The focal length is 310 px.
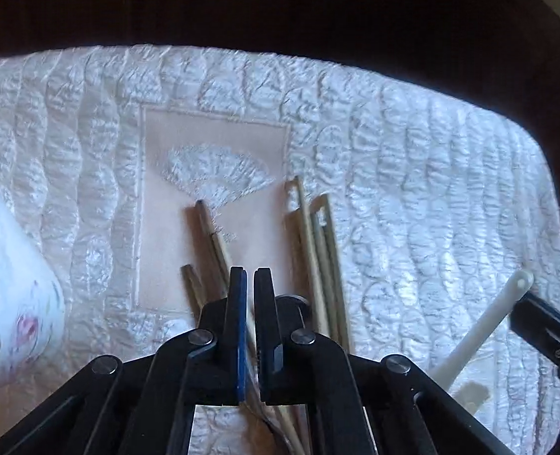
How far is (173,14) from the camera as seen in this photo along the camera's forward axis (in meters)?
0.555

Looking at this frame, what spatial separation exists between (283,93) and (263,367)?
0.178 meters

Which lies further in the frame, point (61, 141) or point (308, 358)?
point (61, 141)

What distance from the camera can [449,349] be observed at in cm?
20.4

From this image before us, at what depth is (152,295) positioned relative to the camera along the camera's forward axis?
16.4 centimetres

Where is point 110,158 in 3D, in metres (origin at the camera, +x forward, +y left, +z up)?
(0.176, 0.110, 0.044)

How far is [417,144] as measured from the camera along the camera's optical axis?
0.238m

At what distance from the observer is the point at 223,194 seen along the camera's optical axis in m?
0.198

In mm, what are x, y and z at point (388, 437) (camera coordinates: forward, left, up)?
(53, -25, -47)

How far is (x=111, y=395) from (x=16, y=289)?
69 mm

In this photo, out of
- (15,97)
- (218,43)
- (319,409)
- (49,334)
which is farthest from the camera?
(218,43)

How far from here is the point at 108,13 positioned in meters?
0.491

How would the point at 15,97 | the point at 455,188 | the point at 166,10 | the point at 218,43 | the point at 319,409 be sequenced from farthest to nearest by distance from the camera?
the point at 218,43 → the point at 166,10 → the point at 455,188 → the point at 15,97 → the point at 319,409

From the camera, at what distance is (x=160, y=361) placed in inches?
2.61

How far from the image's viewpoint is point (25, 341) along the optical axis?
0.298ft

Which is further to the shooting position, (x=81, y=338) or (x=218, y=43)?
(x=218, y=43)

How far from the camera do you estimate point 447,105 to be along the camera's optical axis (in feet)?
0.816

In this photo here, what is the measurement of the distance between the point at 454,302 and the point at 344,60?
808 mm

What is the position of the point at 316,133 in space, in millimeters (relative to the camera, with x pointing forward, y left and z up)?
(211, -27, 66)

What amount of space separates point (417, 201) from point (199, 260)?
18.3cm

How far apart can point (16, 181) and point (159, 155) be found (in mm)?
110

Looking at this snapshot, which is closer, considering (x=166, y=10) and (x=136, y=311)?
(x=136, y=311)

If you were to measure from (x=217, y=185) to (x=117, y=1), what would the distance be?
0.629 metres
